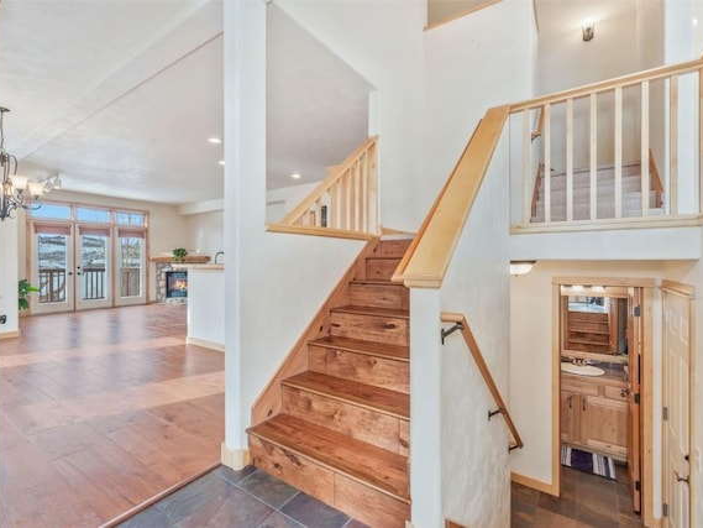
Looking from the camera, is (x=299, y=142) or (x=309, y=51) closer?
(x=309, y=51)

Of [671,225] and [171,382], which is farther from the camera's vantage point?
[171,382]

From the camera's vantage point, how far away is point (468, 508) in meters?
1.79

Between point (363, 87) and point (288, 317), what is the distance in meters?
2.33

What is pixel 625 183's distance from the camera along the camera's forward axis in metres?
4.07

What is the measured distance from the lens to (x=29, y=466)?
1.98 m

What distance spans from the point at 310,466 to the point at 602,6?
21.4 feet

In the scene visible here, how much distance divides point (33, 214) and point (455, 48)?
29.6ft

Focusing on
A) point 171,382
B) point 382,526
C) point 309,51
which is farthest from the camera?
point 171,382

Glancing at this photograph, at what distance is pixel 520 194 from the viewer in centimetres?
343

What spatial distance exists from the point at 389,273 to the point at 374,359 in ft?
3.28

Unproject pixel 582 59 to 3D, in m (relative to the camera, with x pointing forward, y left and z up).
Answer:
(5.30, -3.39, 2.99)

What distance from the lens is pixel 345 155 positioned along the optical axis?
5.62 metres

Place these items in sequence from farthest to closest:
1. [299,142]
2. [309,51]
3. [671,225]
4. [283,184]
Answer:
1. [283,184]
2. [299,142]
3. [309,51]
4. [671,225]

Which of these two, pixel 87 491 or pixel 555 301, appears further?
pixel 555 301

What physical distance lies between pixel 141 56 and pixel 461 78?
3.19m

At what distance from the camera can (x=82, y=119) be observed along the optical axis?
3.84 m

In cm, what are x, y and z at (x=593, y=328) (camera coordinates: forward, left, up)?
(541, -363, -97)

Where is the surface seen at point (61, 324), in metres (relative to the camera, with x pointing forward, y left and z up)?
(6.47, 5.40, -1.13)

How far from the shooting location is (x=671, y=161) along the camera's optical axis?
7.47 feet

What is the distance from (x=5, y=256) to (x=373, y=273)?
5763mm

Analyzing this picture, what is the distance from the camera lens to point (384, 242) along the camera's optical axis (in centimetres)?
345

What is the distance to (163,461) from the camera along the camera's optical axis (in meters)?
2.08
